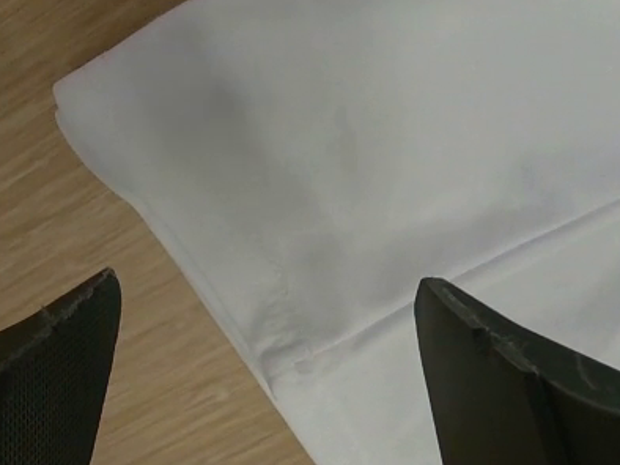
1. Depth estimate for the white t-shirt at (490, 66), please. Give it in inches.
approximately 6.9 inches
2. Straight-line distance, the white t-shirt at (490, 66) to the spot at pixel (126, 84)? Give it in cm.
approximately 10.3 centimeters
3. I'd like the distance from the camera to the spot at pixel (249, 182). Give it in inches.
approximately 7.3 inches
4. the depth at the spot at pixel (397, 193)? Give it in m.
approximately 0.191 meters
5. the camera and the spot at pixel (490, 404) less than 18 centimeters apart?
yes
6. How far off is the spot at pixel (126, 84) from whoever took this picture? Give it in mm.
approximately 170 millimeters
